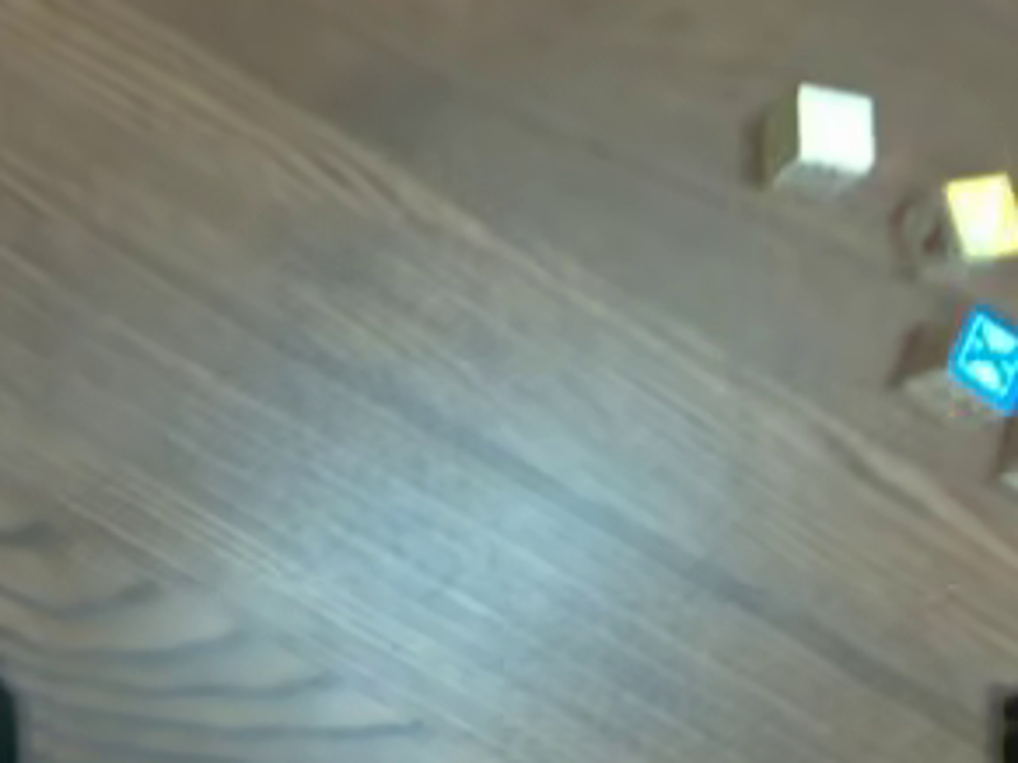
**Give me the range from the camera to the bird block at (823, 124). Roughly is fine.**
Its depth is about 42 cm.

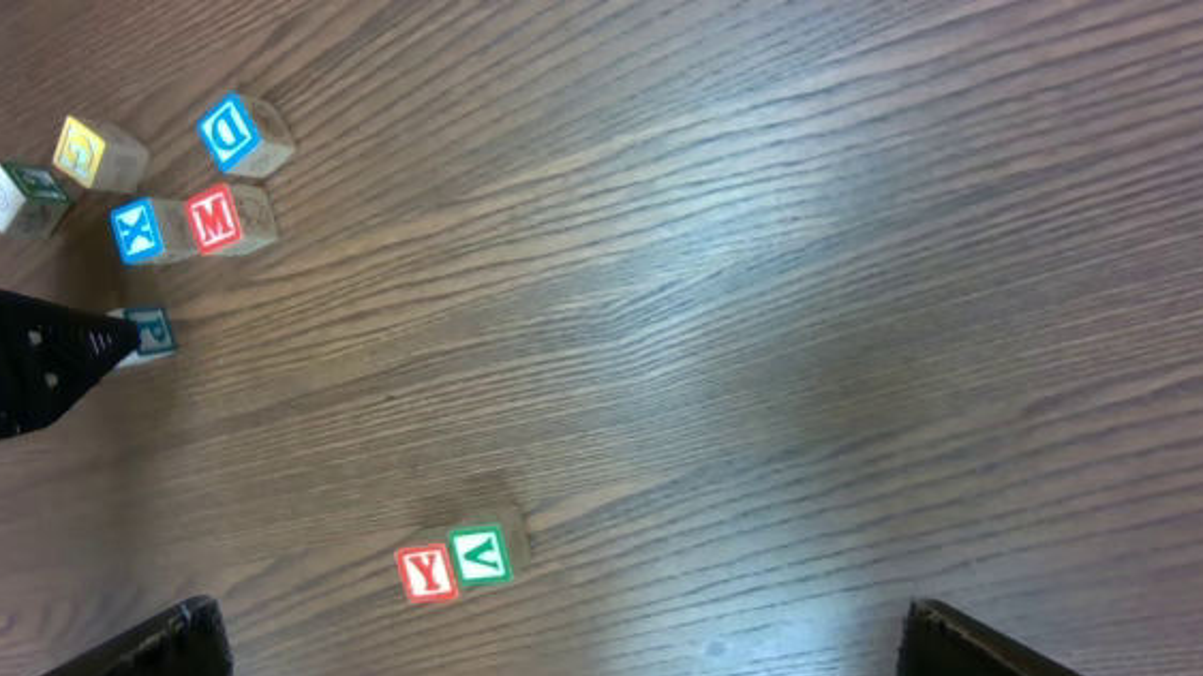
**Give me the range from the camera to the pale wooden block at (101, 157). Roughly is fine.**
Its depth is about 38 cm.

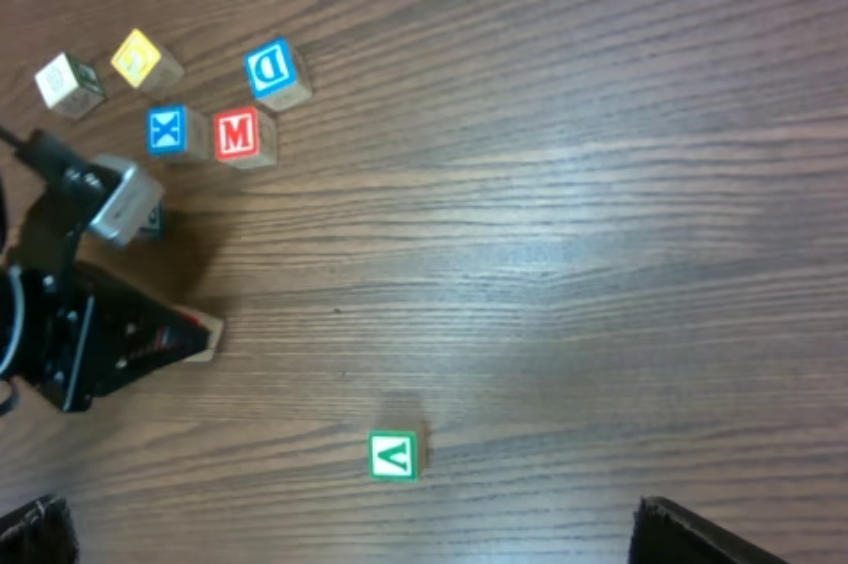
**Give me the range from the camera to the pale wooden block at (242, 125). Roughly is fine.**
Its depth is about 36 cm.

